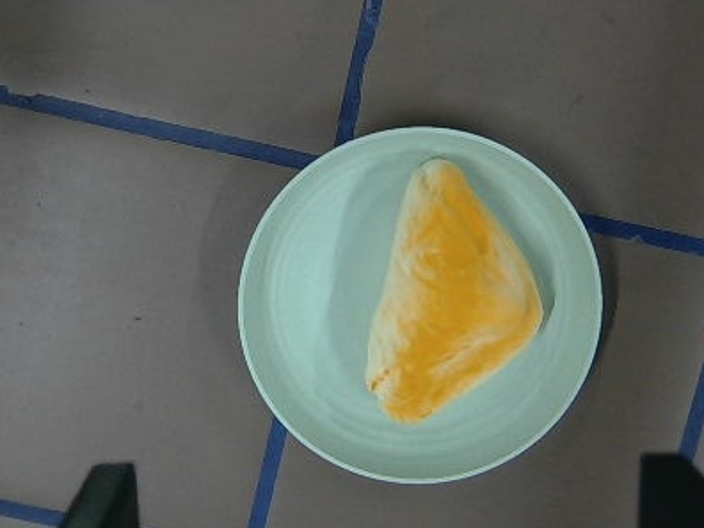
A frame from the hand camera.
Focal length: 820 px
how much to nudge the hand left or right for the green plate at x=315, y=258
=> Left by 17 millimetres.
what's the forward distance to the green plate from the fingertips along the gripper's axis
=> Approx. 304 millimetres.
